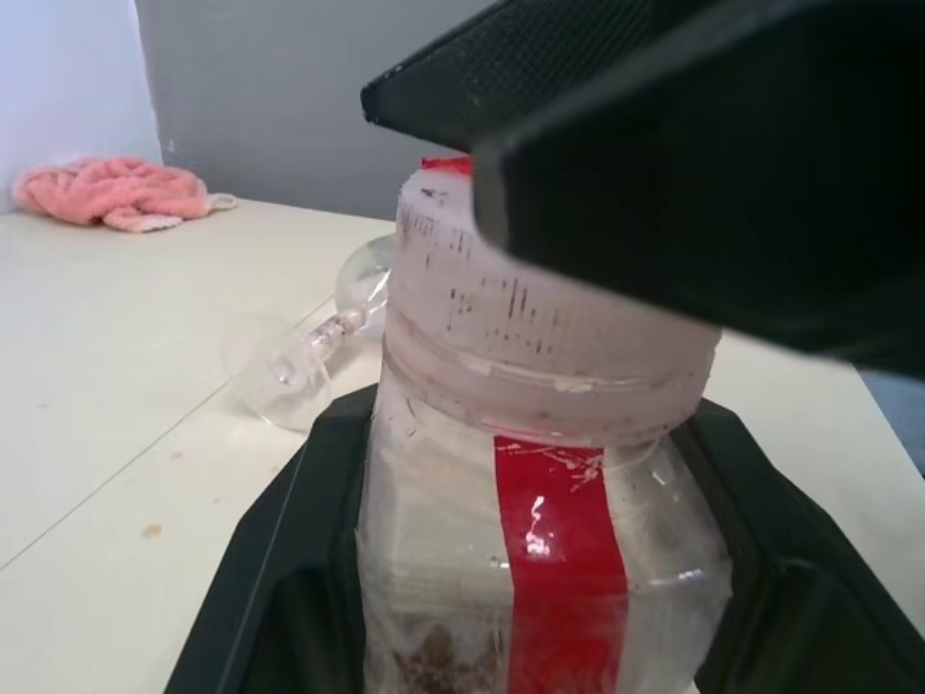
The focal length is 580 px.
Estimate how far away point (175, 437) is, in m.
0.298
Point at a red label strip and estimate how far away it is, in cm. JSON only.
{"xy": [564, 550], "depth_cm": 5.8}
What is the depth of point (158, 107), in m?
0.768
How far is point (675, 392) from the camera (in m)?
0.062
